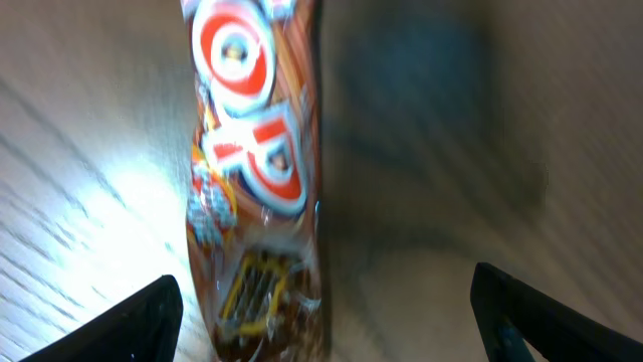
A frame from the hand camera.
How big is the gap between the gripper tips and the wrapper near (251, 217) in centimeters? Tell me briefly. 3 centimeters away.
